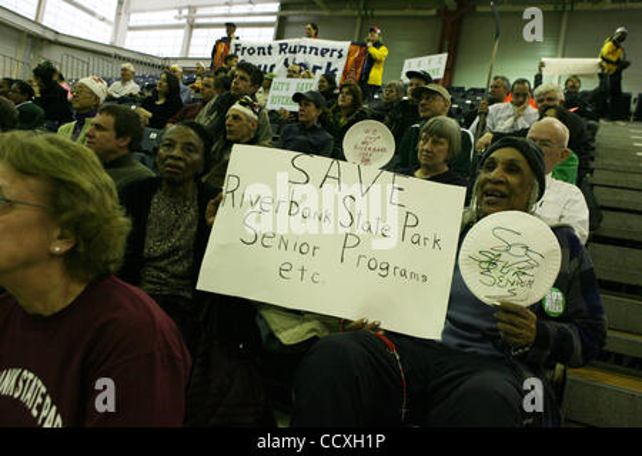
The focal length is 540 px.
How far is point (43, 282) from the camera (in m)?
1.077
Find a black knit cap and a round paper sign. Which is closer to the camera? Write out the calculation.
Black knit cap: at (528, 156), depth ≈ 158.7 cm
Round paper sign: at (510, 258), depth ≈ 133.0 cm
Comparison: 133.0 < 158.7
Answer: round paper sign
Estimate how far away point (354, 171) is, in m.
1.549
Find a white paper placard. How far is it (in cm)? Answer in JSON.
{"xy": [334, 238], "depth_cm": 151.1}
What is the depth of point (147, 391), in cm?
98.9
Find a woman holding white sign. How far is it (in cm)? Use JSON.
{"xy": [470, 332], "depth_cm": 149.6}
